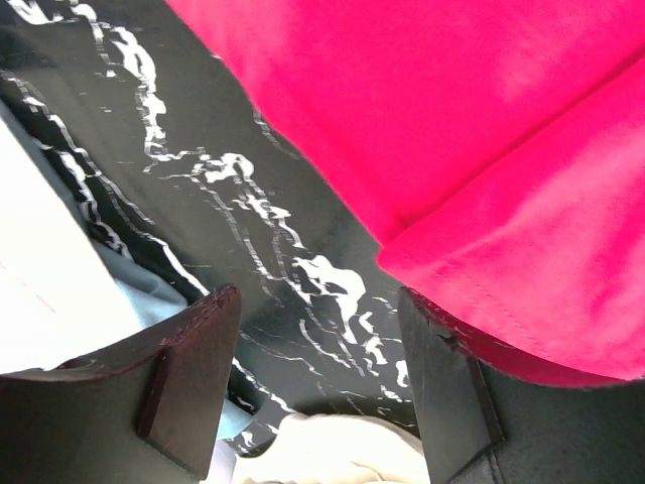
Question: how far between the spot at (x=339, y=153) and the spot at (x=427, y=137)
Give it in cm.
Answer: Roughly 3.8 cm

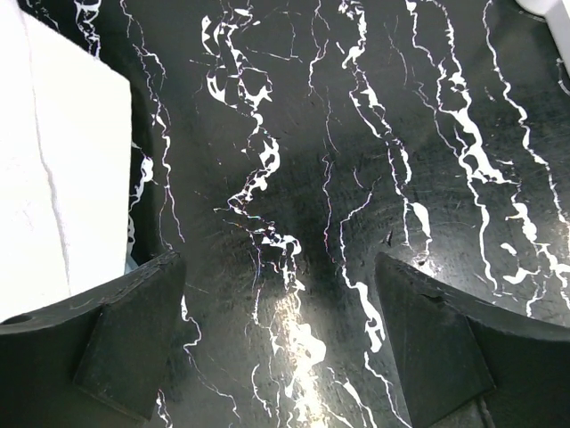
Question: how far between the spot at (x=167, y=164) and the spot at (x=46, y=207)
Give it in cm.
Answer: Roughly 9.4 cm

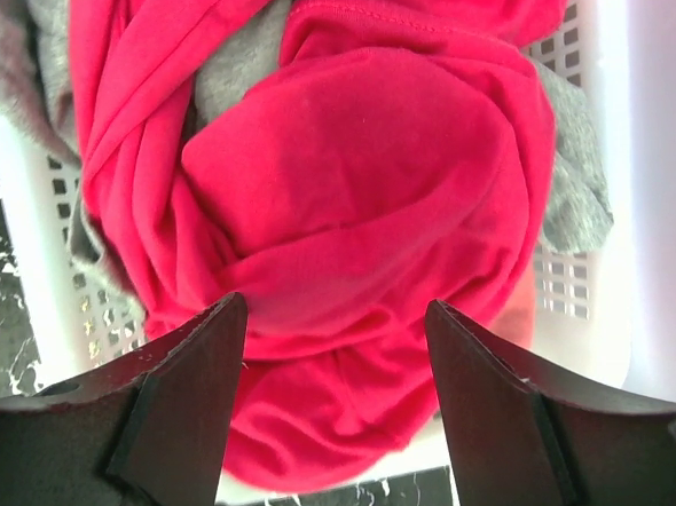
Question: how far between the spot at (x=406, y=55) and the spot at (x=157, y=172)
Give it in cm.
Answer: Roughly 9.5 cm

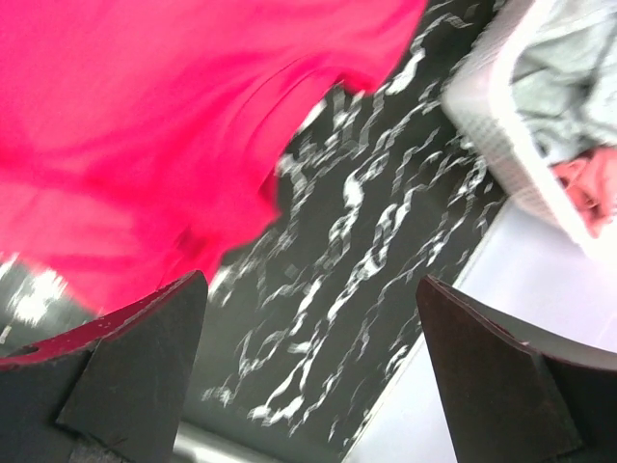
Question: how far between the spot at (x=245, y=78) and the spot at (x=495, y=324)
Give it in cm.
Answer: Roughly 26.5 cm

